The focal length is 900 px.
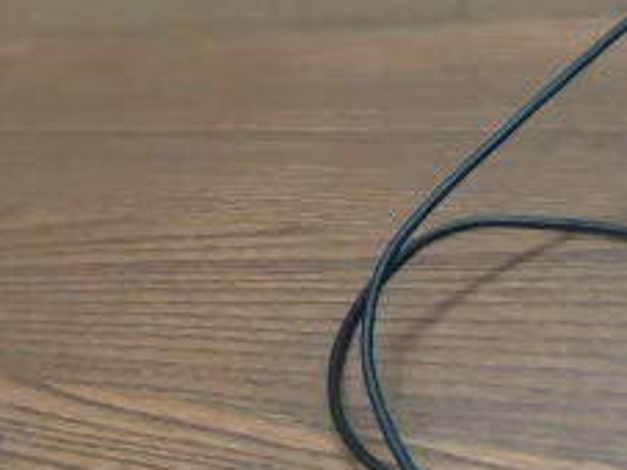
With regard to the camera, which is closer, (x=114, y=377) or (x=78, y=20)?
(x=114, y=377)

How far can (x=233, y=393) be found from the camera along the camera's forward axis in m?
0.36

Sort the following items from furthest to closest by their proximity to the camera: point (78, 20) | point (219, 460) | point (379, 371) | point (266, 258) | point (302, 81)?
point (78, 20) > point (302, 81) > point (266, 258) > point (379, 371) > point (219, 460)

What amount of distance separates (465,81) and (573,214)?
0.16m

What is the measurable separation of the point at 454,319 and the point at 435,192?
7.4 cm

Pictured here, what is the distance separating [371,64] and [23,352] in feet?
0.98

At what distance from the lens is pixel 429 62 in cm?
58.0

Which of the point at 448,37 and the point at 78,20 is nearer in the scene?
the point at 448,37

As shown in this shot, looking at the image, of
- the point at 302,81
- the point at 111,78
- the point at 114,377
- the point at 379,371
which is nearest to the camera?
the point at 379,371

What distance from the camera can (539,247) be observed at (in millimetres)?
402

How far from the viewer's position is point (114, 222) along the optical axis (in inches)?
19.18

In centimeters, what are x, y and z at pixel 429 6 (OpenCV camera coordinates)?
(8.3, -16.4, 63.4)

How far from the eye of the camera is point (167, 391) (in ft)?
1.22

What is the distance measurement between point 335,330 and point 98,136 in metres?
0.27

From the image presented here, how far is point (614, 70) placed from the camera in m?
0.53

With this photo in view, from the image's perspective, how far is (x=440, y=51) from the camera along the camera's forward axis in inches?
23.21

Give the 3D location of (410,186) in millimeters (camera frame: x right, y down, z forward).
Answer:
(49, -25, 462)

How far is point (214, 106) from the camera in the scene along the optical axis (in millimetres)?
584

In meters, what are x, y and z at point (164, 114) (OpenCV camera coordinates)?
(-0.099, -0.080, 0.590)

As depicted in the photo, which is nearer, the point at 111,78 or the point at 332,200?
the point at 332,200

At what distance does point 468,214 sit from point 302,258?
0.08 m

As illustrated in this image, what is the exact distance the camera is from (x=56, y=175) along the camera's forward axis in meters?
0.55

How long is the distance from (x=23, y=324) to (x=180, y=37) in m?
0.34
